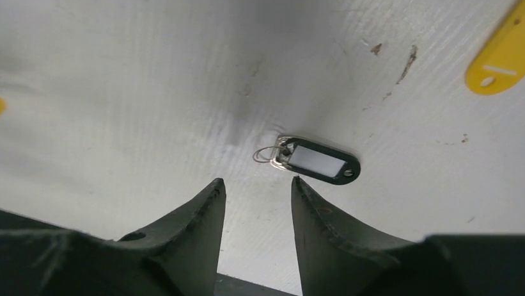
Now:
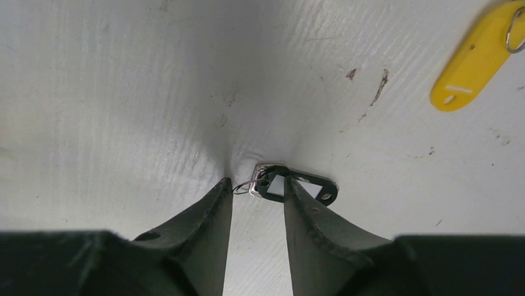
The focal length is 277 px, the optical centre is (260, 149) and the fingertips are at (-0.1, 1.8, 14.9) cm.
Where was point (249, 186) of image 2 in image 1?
[270, 156]
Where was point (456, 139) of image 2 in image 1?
[495, 127]
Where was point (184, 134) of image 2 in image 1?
[211, 101]
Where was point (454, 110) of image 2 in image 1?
[493, 94]
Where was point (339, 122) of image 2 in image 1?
[362, 99]
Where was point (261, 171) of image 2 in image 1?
[282, 142]
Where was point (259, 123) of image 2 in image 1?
[282, 94]
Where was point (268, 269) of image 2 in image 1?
[287, 243]
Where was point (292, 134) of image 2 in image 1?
[314, 108]
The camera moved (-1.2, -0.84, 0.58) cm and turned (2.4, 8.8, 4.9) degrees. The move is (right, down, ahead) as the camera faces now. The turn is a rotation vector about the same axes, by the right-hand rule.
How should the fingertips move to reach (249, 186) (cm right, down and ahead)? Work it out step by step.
In image 1: (270, 156)
Lens distortion: small
Without the rotation = (270, 156) rotated by (-2.4, -8.8, -4.9) degrees = (228, 169)
Disparity in x = 228 − 249 = -21 px
Pixels from centre = 228 − 260 = -32 px
Depth = (focal length × move right − pixels from centre × move ahead) ÷ disparity = (277 × (-1.2) − (-32) × 0.58) ÷ (-21) = (-332.4 − (-18.56)) ÷ (-21) = -313.84 ÷ (-21) = 14.9 cm
Right of the camera = (x − centre x) × depth ÷ focal length = (249 − 260) × 14.9 ÷ 277 = -0.6 cm
Down from the camera = (y − centre y) × depth ÷ focal length = (186 − 149) × 14.9 ÷ 277 = 2.0 cm
Offset = (right, down, depth) − fingertips = (-0.6, 2.0, 14.9) − (-0.1, 1.8, 14.9) = (-0.5, 0.2, 0.0) cm
Between the fingers? yes
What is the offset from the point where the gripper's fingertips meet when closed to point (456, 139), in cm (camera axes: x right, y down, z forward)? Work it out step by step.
In image 1: (495, 127)
Lens distortion: small
Without the rotation = (495, 127) rotated by (-2.4, -8.8, -4.9) degrees = (427, 124)
Disparity in x = 427 − 456 = -29 px
Pixels from centre = 427 − 260 = 167 px
Depth = (focal length × move right − pixels from centre × move ahead) ÷ disparity = (277 × (-1.2) − 167 × 0.58) ÷ (-29) = (-332.4 − 96.86) ÷ (-29) = -429.26 ÷ (-29) = 14.8 cm
Right of the camera = (x − centre x) × depth ÷ focal length = (456 − 260) × 14.8 ÷ 277 = 10.5 cm
Down from the camera = (y − centre y) × depth ÷ focal length = (139 − 149) × 14.8 ÷ 277 = -0.5 cm
Offset = (right, down, depth) − fingertips = (10.5, -0.5, 14.8) − (-0.1, 1.8, 14.9) = (10.6, -2.3, -0.1) cm
Between the fingers? no
